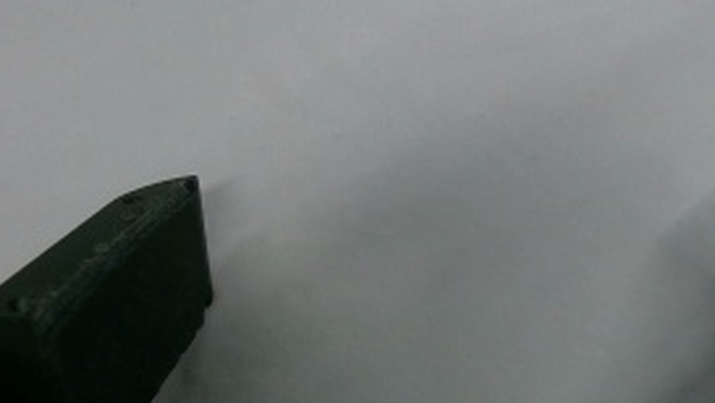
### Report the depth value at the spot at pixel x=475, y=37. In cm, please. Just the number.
12.0

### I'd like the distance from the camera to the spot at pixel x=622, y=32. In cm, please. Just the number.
11.6

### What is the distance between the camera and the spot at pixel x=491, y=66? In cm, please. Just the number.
11.7

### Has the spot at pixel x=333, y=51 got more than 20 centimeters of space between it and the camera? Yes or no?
no

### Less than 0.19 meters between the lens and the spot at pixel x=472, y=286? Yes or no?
yes

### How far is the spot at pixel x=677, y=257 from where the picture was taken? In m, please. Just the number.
0.098

